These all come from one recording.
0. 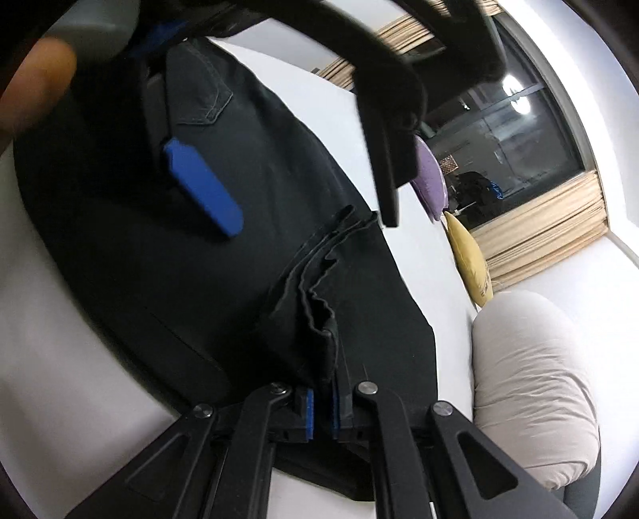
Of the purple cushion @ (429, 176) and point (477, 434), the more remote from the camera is the purple cushion @ (429, 176).
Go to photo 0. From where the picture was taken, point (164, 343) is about 0.095 meters away.
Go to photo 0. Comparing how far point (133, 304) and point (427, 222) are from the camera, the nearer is point (133, 304).
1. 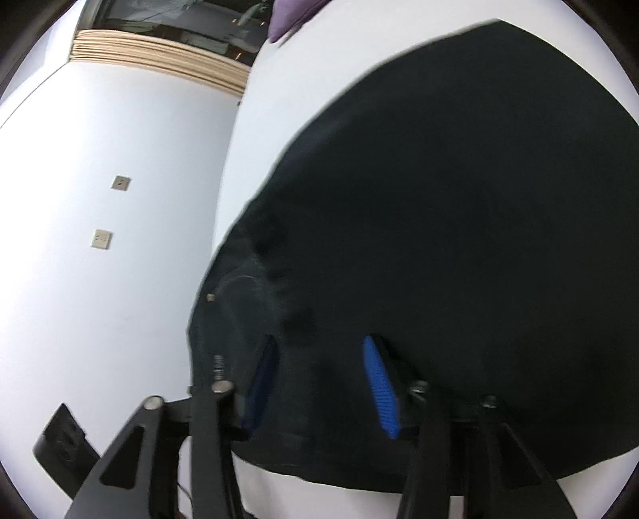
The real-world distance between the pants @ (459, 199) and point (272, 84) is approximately 0.497 meters.
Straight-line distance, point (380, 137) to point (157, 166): 1.438 meters.
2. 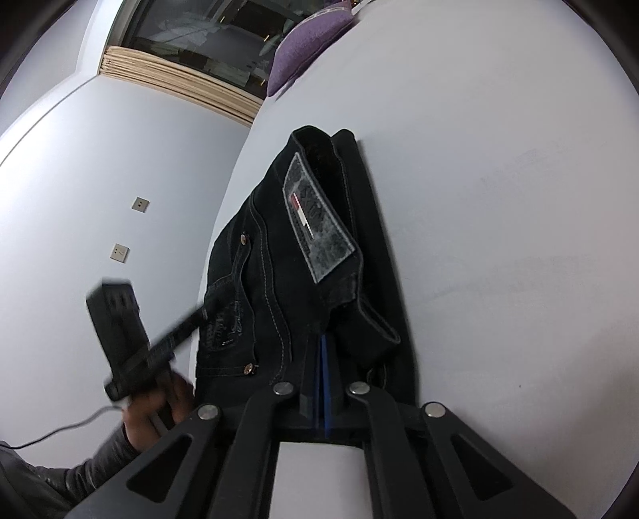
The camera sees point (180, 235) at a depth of 1.281 meters.
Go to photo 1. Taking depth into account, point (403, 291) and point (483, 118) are 0.110 meters apart.
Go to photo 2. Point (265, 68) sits 2.358 meters from the camera.
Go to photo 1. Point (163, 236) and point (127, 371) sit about 0.657 meters from each other.
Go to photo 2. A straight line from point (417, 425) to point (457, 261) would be 0.078 meters long.
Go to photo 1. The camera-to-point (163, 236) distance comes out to 1.020 meters.
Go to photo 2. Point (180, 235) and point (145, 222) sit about 0.244 meters from each other.
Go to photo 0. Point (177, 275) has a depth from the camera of 0.110 meters.
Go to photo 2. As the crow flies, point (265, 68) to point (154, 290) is 3.092 meters.
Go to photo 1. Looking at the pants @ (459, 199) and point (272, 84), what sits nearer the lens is the pants @ (459, 199).
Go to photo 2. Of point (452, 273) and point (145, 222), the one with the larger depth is point (145, 222).
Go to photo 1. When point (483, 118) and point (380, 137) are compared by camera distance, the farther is point (380, 137).
